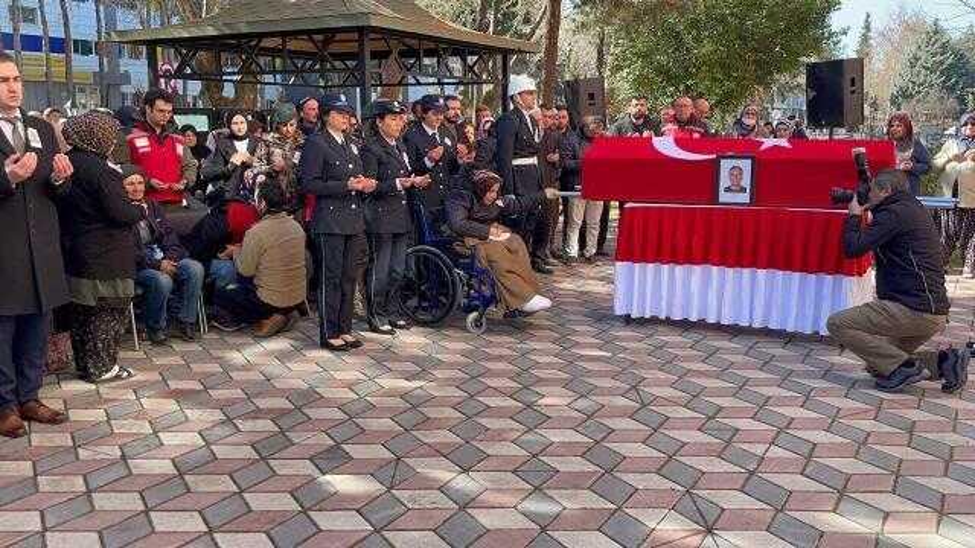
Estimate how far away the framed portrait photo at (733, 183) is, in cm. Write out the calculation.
Endpoints: (735, 155), (735, 205)
Physical size ≈ 35.5 cm
Size in the image = 205 − 155 = 50 px
Focal length ≈ 900 px
Distance = focal length × physical size ÷ size in the image = 900 × 35.5 ÷ 50 = 639.0 cm
